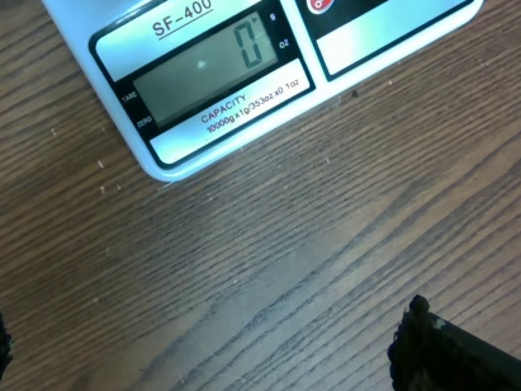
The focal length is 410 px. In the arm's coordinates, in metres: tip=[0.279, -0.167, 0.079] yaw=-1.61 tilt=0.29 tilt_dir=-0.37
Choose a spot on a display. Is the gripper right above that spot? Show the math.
Display: at (200, 74)
Where the gripper would land: (188, 222)
Error right in the image: about 0.003 m
Error up in the image: about 0.061 m
Image right, in the arm's axes = (cos(yaw), sin(yaw)) = (cos(-1.61), sin(-1.61)) = (-0.039, -0.999)
Image up, in the arm's axes = (-sin(yaw), cos(yaw)) = (0.999, -0.039)
Move = error right * image right + error up * image up = 0.003 * (-0.039, -0.999) + 0.061 * (0.999, -0.039) = (0.061, -0.005) m
New position = tip + move = (0.279, -0.167) + (0.061, -0.005) = (0.340, -0.172) m
Distance to move = sqrt(0.061^2 + (-0.005)^2) = 0.061 m
Lined up (within 0.02 m)? 0.061 >= 0.02, so no
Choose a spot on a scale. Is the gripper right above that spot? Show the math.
Scale: at (221, 39)
Where the gripper would land: (188, 222)
Error right in the image: about 0.010 m
Error up in the image: about 0.073 m
Image right, in the arm's axes = (cos(yaw), sin(yaw)) = (cos(-1.61), sin(-1.61)) = (-0.039, -0.999)
Image up, in the arm's axes = (-sin(yaw), cos(yaw)) = (0.999, -0.039)
Move = error right * image right + error up * image up = 0.010 * (-0.039, -0.999) + 0.073 * (0.999, -0.039) = (0.073, -0.013) m
New position = tip + move = (0.279, -0.167) + (0.073, -0.013) = (0.352, -0.180) m
Distance to move = sqrt(0.073^2 + (-0.013)^2) = 0.074 m
Lined up (within 0.02 m)? 0.074 >= 0.02, so no
